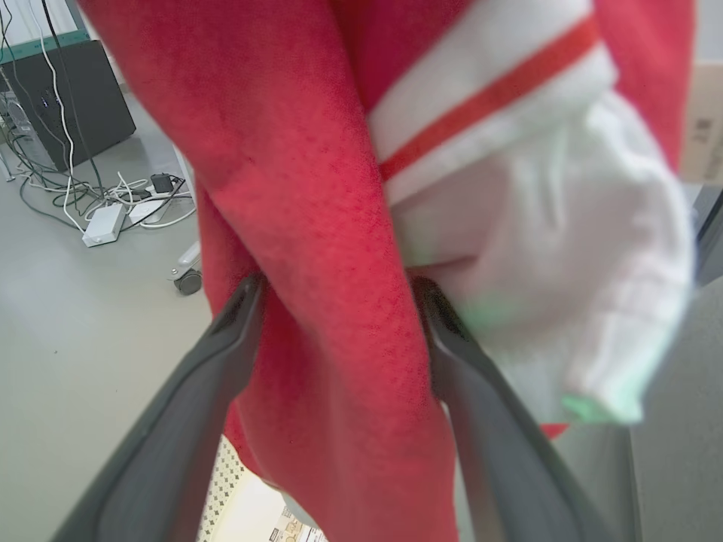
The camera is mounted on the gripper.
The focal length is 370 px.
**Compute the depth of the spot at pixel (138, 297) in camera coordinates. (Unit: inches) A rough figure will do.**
35 inches

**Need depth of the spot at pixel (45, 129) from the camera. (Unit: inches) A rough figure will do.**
54 inches

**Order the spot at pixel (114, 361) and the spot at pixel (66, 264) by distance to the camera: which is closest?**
The spot at pixel (114, 361)

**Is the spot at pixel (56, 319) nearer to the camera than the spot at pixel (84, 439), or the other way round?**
The spot at pixel (84, 439)

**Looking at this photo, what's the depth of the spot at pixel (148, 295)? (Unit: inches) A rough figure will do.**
35 inches

